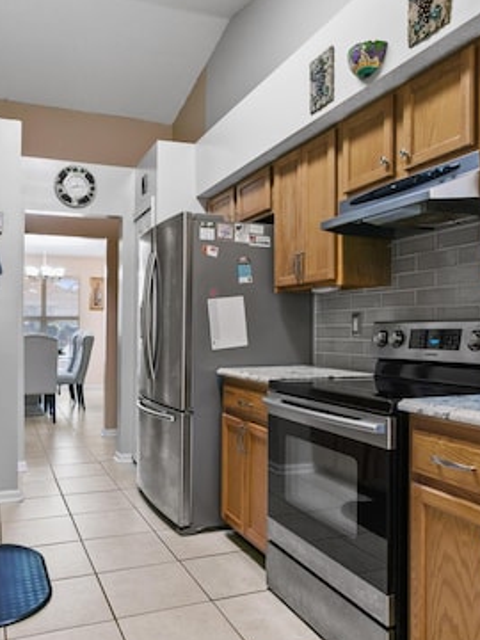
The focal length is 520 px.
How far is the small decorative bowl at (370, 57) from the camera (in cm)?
203.9
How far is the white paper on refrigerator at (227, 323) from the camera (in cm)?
284.2
